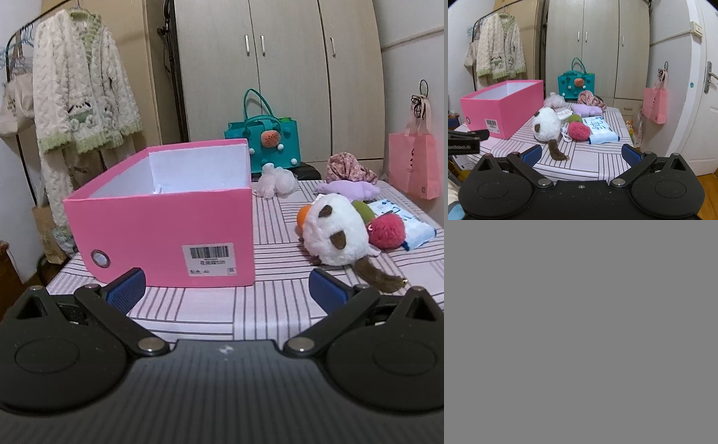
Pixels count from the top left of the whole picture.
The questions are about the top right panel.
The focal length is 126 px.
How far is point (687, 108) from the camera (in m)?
0.588
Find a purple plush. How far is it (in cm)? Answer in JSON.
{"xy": [586, 110], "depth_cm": 42.1}
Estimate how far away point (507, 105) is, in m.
0.270
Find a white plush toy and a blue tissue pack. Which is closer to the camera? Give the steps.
White plush toy: at (546, 125), depth ≈ 26.7 cm
Blue tissue pack: at (600, 130), depth ≈ 33.2 cm
Comparison: 26.7 < 33.2
Closer: white plush toy
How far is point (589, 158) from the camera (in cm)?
25.0
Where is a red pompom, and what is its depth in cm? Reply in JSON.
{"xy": [578, 131], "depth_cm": 28.7}
